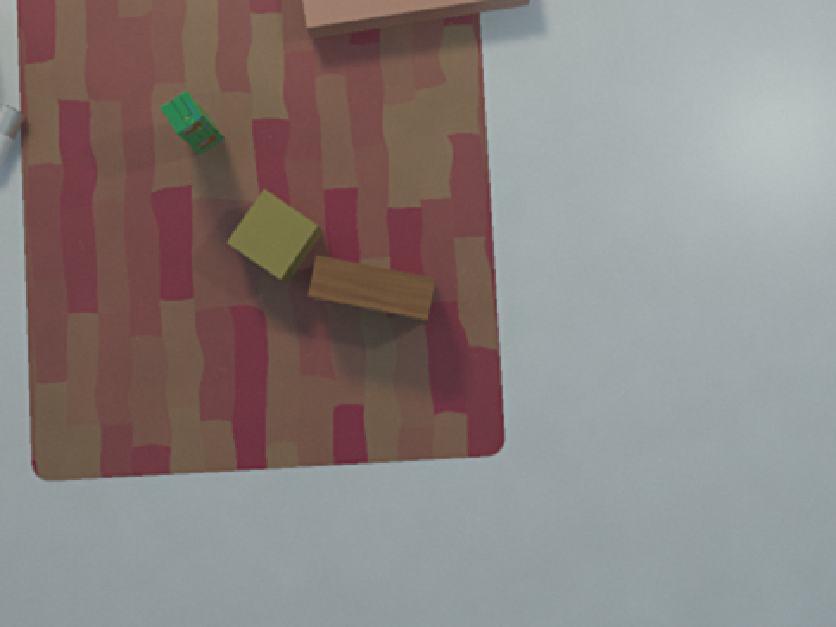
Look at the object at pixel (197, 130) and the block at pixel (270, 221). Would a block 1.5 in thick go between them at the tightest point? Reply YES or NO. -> YES.
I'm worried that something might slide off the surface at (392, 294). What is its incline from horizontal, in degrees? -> 0°.
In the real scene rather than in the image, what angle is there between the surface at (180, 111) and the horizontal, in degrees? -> 0°.
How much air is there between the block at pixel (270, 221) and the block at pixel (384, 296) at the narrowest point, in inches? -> 0.6 in.
